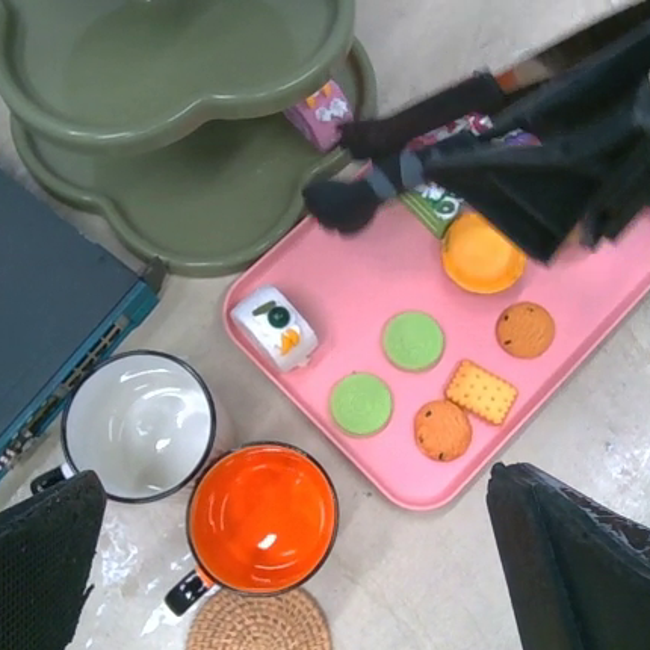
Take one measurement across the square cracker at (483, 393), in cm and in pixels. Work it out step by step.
Real span ≈ 4.7 cm
Opposite edges: (452, 376), (510, 409)
Span in pixels = √((510 - 452)² + (409 - 376)²) = 67 px
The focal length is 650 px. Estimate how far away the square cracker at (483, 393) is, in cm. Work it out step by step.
Distance from the camera = focal length · real span / span in pixels = 650 · 4.7 / 67 = 45.6 cm
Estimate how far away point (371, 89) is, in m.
0.517
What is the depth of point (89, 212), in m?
0.497
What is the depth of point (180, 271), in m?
0.485
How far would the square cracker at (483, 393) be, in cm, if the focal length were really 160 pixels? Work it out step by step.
Distance from the camera = focal length · real span / span in pixels = 160 · 4.7 / 67 = 11.2 cm
